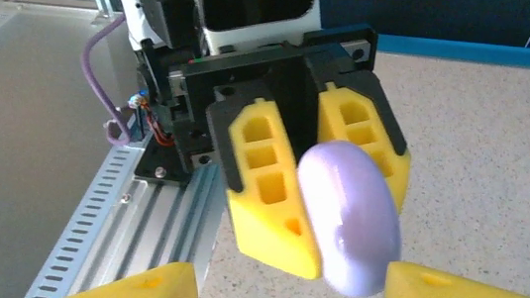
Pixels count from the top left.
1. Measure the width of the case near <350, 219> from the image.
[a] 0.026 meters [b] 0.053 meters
a
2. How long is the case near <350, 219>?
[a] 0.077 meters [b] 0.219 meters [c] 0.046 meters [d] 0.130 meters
c
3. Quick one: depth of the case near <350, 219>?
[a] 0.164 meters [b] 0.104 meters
b
